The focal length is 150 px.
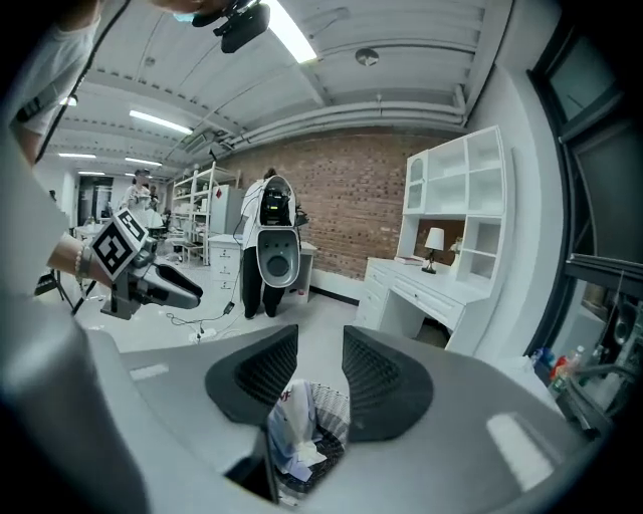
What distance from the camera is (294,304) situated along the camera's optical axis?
5.771ft

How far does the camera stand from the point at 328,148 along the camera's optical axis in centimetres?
197.5

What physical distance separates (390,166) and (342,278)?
157.4 cm

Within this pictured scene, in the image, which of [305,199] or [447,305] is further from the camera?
[305,199]

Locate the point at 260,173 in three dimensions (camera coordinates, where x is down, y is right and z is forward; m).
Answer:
(-1.317, -1.025, 2.539)

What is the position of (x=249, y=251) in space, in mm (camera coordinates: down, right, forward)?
(51, -579, 1248)

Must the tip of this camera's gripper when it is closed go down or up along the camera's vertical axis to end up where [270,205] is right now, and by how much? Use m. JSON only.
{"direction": "up", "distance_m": 0.371}

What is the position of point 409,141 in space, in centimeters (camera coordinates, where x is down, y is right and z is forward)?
(-130.4, 114.9, 151.1)

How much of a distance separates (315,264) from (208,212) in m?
2.124

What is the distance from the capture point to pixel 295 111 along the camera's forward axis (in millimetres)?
1969

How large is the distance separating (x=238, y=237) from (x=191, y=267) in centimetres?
157.0

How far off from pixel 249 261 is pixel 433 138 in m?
2.502

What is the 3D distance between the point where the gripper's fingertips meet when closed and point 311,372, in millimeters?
1115

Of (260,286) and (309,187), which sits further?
(309,187)

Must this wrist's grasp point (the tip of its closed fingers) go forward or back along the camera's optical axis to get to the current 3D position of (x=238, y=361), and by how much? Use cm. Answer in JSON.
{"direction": "back", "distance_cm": 4.7}

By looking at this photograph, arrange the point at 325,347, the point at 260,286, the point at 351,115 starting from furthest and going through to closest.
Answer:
the point at 351,115
the point at 260,286
the point at 325,347

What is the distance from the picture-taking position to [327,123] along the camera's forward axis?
5.914ft

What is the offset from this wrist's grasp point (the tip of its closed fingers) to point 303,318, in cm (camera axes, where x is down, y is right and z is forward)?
(71.6, -13.2, 140.1)

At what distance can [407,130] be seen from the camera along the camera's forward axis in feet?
4.916

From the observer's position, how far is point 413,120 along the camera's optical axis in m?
1.338

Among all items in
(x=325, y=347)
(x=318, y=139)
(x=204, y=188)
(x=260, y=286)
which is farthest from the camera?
(x=204, y=188)

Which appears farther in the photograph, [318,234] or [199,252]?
[199,252]

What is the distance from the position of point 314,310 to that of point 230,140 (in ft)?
10.820

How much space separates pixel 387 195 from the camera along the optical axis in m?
1.711

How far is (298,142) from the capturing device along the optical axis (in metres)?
2.172

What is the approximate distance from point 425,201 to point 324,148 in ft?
5.174

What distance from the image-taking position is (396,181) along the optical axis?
1.645 metres
